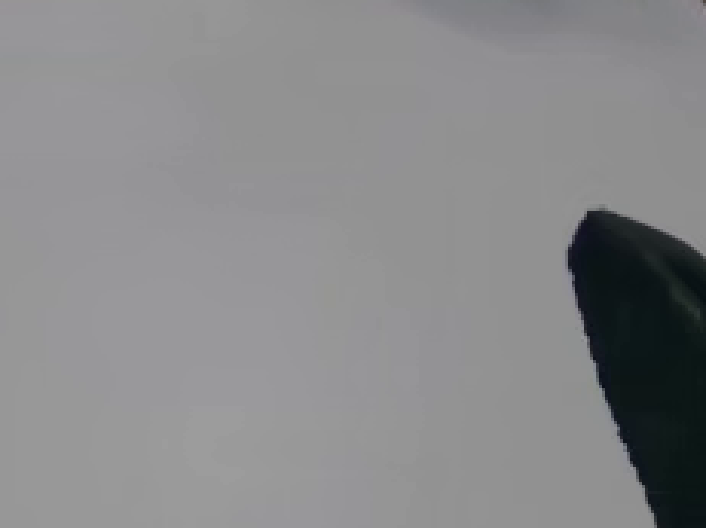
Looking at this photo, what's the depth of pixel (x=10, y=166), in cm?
33.5 centimetres
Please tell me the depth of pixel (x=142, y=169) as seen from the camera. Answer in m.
0.351 metres
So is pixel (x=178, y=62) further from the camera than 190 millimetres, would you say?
yes
